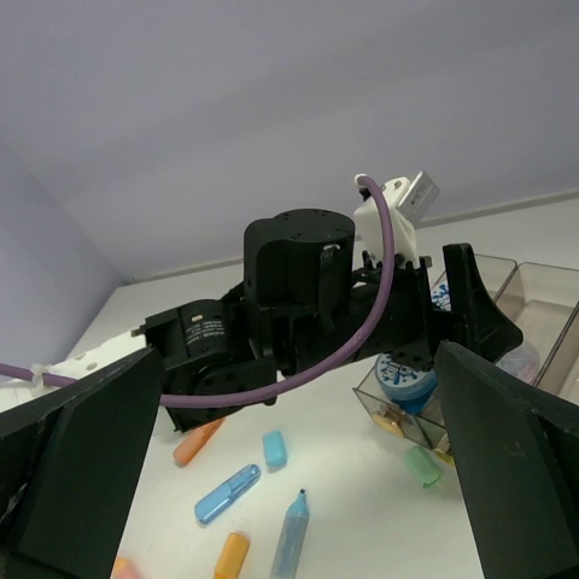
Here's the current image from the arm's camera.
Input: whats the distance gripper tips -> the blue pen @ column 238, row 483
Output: approx. 0.444 meters
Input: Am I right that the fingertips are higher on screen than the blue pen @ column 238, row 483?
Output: yes
